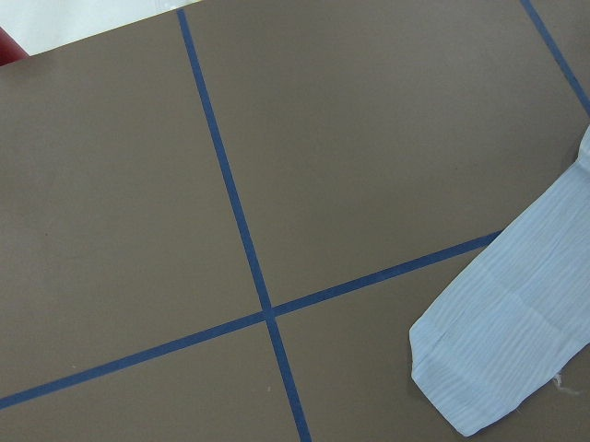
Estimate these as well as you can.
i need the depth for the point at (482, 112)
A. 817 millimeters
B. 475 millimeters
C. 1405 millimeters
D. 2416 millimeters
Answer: B
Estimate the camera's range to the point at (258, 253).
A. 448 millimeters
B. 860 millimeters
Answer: A
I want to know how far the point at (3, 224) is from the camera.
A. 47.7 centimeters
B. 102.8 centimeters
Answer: A
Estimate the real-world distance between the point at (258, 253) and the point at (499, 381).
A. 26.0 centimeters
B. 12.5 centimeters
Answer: A
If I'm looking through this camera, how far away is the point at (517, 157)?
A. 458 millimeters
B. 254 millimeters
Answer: A
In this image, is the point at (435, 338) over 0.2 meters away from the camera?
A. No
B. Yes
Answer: B
